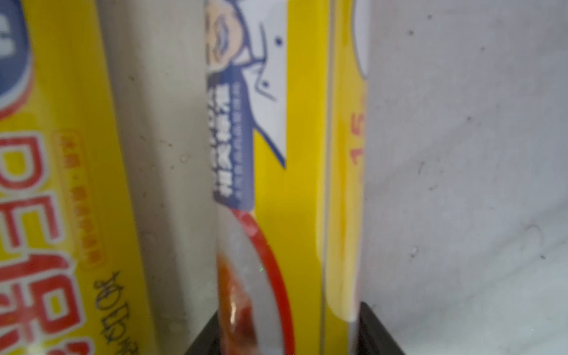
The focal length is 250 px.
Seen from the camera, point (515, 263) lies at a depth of 8.8 centimeters.
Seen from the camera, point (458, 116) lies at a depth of 8.2 centimeters.
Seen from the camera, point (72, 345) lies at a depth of 6.4 centimeters.
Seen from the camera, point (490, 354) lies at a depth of 9.5 centimeters.
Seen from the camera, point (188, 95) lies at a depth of 8.4 centimeters.
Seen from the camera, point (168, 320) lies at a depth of 10.0 centimeters.
